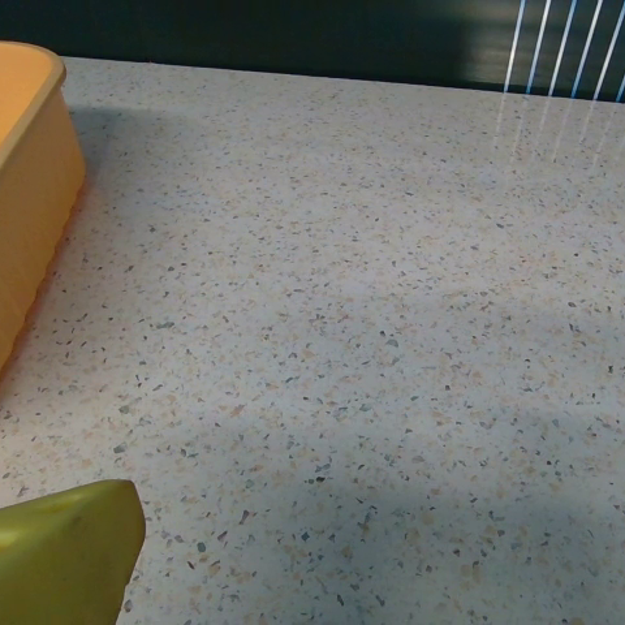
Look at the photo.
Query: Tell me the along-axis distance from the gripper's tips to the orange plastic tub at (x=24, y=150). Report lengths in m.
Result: 0.152m
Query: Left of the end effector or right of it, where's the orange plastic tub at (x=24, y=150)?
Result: Left
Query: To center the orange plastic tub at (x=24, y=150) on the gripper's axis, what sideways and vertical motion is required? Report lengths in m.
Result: 0.154m left / 0.042m up
